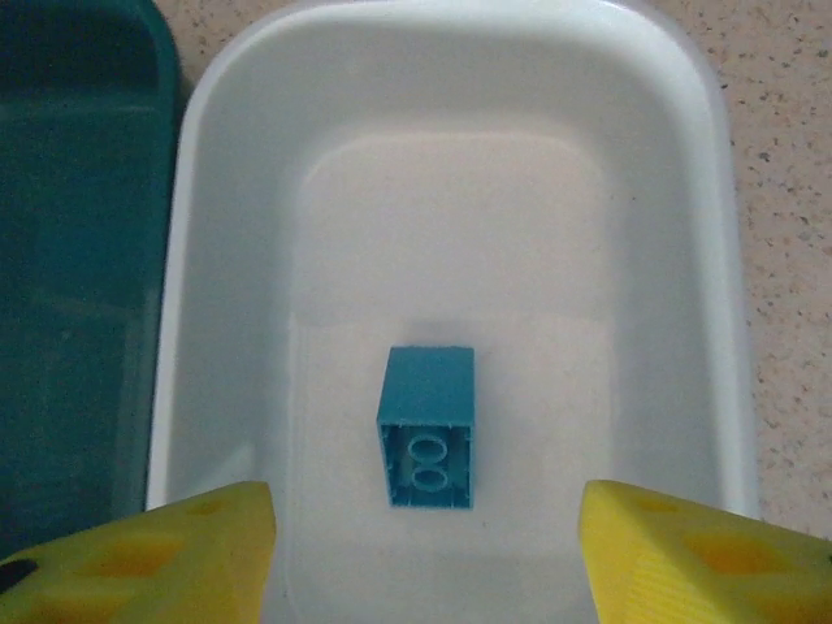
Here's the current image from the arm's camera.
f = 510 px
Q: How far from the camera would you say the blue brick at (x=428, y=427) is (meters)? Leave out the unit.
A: 0.170
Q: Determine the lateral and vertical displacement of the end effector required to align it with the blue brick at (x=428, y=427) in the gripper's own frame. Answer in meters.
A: 0.002 to the right / 0.036 down
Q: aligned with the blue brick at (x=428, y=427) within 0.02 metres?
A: No.
